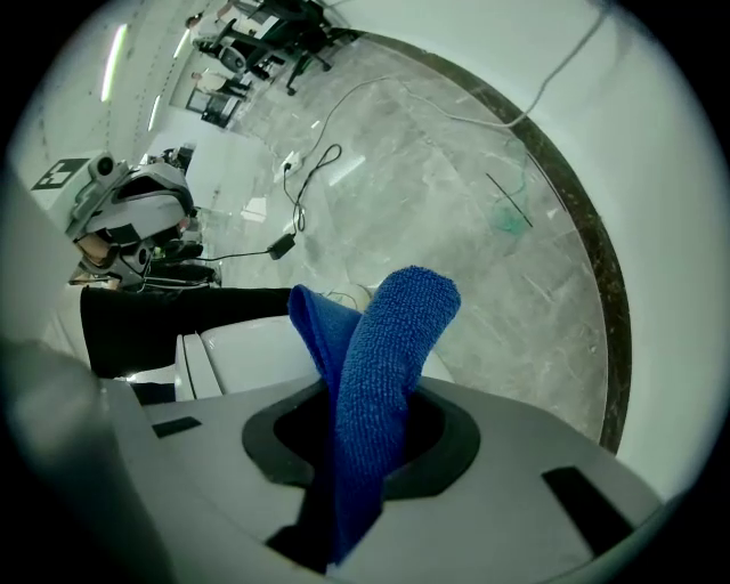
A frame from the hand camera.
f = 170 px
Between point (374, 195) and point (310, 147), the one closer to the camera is point (374, 195).
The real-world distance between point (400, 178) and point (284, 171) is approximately 642 mm.
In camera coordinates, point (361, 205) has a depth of 517 mm.
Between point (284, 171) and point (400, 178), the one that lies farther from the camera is point (284, 171).
